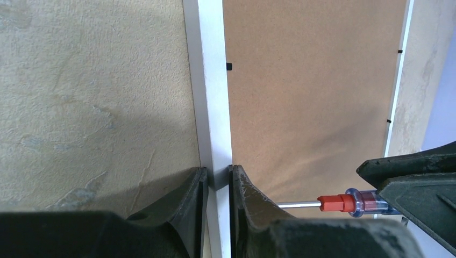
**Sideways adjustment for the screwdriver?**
95 millimeters to the right

